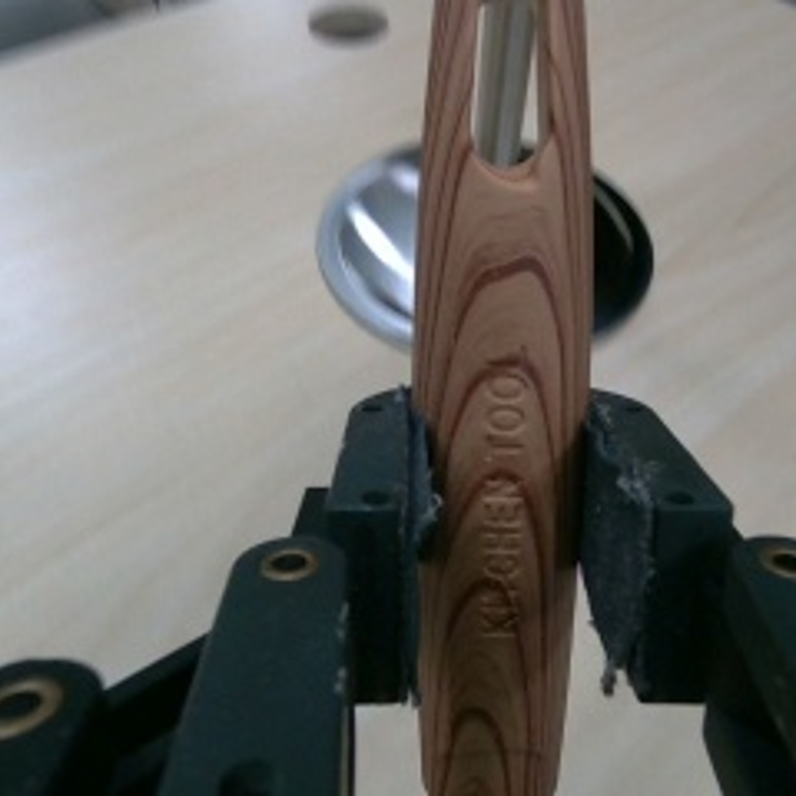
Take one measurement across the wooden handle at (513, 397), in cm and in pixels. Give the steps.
Physical size ≈ 2.2 cm
Edge pixels: (417, 395), (586, 399)
Apparent size = √((586 − 417)² + (399 − 395)²) = 169 px
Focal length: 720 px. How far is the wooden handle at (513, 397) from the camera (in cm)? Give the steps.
Distance from the camera = focal length × physical size ÷ apparent size = 720 × 2.2 ÷ 169 = 9.4 cm
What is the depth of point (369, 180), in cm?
32.5
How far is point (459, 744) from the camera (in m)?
0.105
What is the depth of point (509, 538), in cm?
9.4
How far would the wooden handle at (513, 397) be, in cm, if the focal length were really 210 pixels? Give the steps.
Distance from the camera = focal length × physical size ÷ apparent size = 210 × 2.2 ÷ 169 = 2.7 cm
